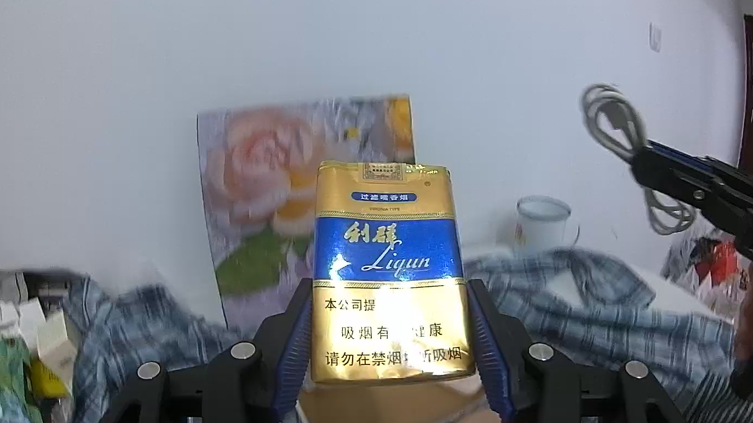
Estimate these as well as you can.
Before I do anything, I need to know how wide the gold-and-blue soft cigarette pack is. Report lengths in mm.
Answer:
51
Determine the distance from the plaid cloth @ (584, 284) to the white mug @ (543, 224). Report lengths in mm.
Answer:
126
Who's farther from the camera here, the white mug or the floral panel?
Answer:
white mug
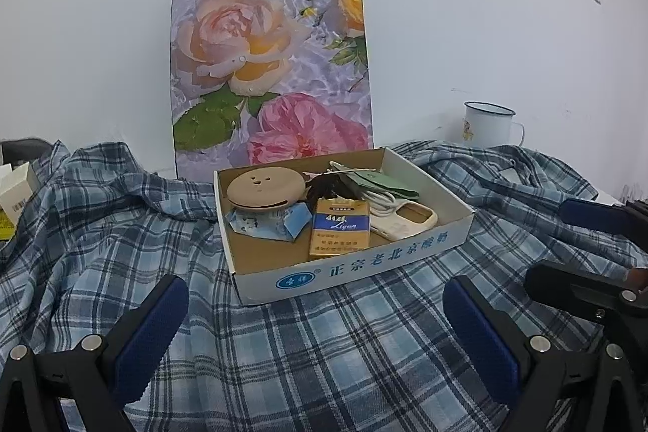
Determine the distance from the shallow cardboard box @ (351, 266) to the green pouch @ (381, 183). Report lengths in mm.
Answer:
131
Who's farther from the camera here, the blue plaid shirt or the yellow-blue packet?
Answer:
yellow-blue packet
